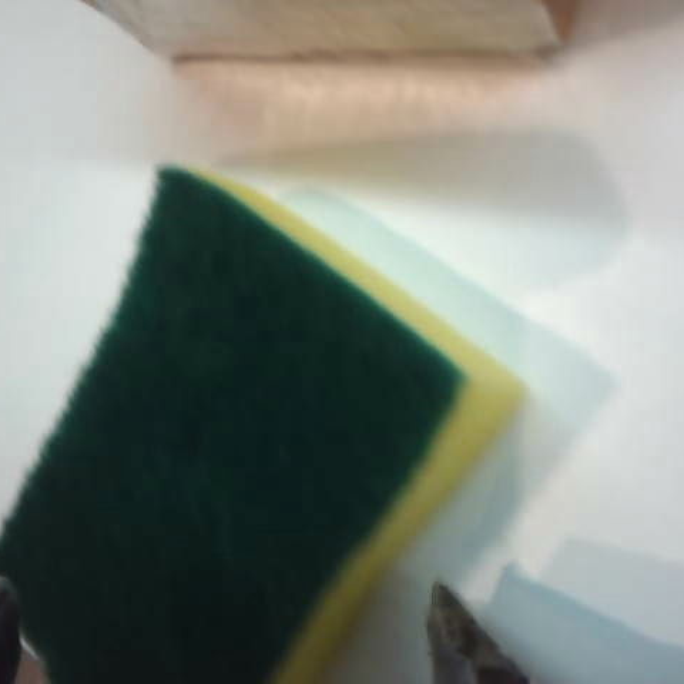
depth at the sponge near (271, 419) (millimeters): 104
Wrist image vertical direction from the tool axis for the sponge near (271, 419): up
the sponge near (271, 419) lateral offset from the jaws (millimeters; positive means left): -6
